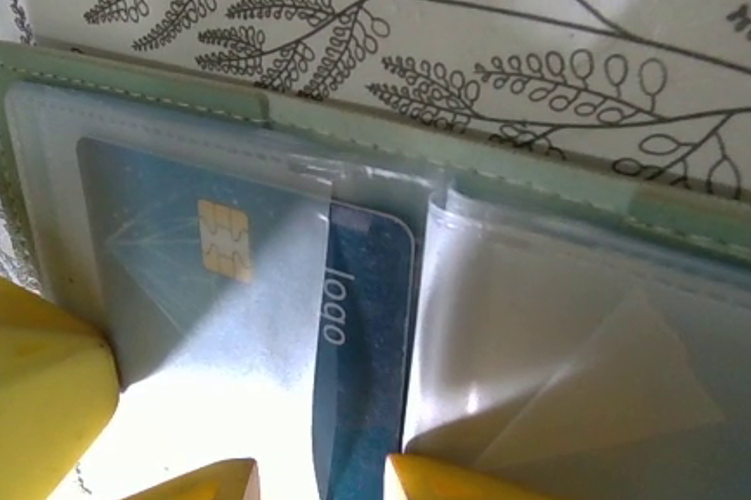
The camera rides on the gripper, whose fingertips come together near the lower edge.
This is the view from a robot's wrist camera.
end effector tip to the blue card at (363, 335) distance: 0.023 m
